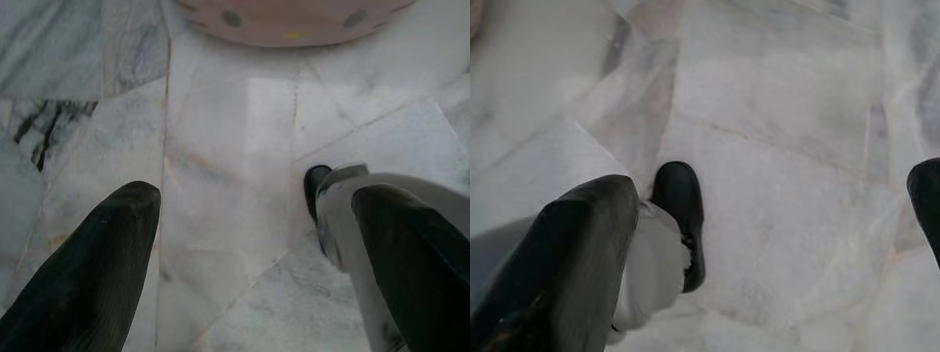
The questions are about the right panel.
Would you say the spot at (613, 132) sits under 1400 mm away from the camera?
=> yes
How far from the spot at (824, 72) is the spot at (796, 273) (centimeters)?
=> roughly 32.5 cm
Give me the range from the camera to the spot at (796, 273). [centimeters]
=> roughly 65.6 cm
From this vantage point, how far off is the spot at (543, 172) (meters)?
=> roughly 0.613 m
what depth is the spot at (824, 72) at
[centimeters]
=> roughly 65.1 cm
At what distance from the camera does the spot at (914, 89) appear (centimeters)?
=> roughly 67.1 cm
